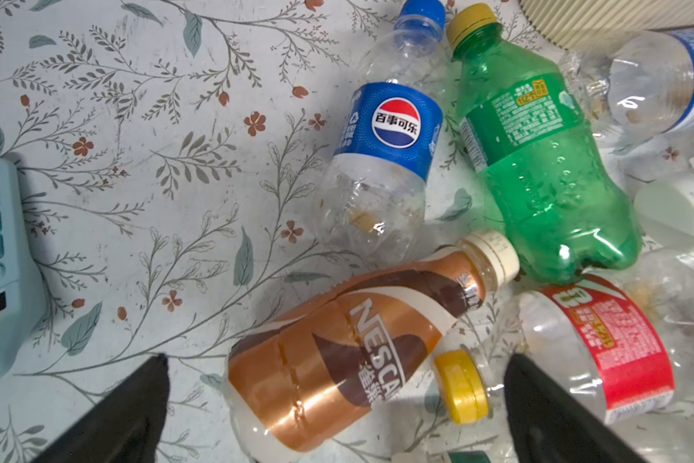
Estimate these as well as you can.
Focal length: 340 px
- With only leftward moves allowed in the camera's view, which of the green bottle @ (526, 132) or the blue-labelled bottle @ (369, 203) should be moved to close the gap between them?
- the green bottle
- Numbering the items starting from the image's left edge, which gets number 1, the green bottle @ (526, 132) or the blue-labelled bottle @ (369, 203)?
- the blue-labelled bottle
- Which is nearer to bumping into the bottom border of the picture: the blue-labelled bottle @ (369, 203) or the green bottle @ (526, 132)?
- the blue-labelled bottle
- Cropping in from just one edge, from which edge, top or bottom, would the blue-labelled bottle @ (369, 203) survive longer than the green bottle @ (526, 132)?
- top
